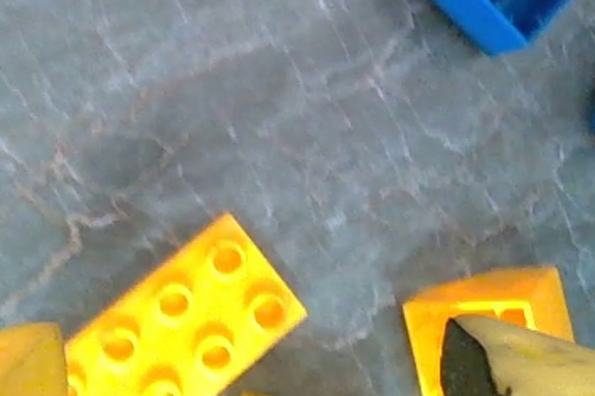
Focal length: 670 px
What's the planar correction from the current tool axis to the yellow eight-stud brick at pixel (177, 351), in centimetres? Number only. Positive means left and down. (1.7, 4.9)
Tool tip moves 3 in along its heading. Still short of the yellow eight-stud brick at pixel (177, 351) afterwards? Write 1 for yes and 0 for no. 0
